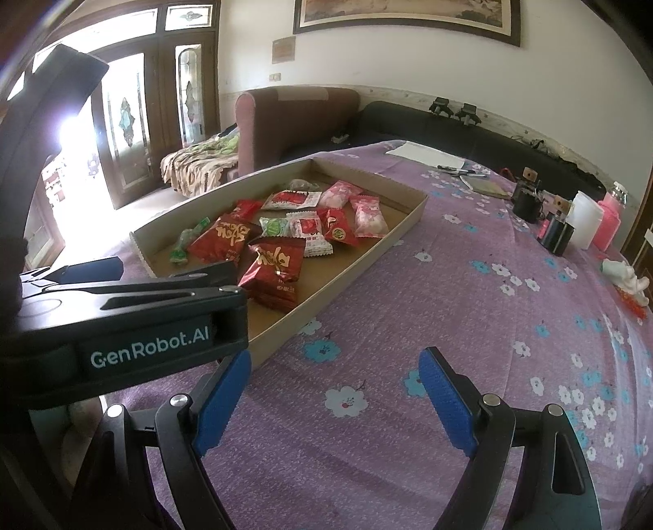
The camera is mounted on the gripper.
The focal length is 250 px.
Is the slim bright red candy wrapper at 270,278 or is the brown armchair at 275,118 the farther one from the camera? The brown armchair
Could you tell me how far apart the cardboard box at 407,199 and the brown armchair at 275,118 really are? Round it. Don't use digits. One hundred twenty-five centimetres
Grasp planning: width of the slim bright red candy wrapper at 270,278? Round it. Don't use digits. Four centimetres
